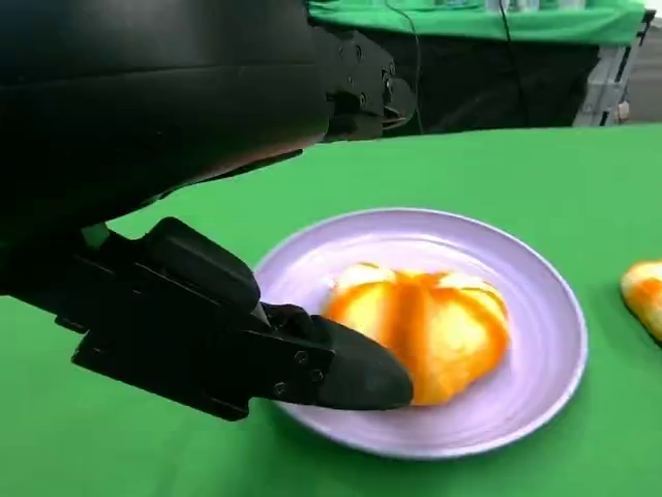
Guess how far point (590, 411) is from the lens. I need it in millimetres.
Maybe 203 mm.
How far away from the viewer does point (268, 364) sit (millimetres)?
Looks like 106 mm.
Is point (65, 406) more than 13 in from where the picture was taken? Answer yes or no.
no
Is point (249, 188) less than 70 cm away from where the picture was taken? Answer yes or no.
yes
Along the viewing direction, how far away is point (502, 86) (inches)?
I'd say 35.5 in.
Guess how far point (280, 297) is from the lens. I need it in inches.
Around 10.5 in.
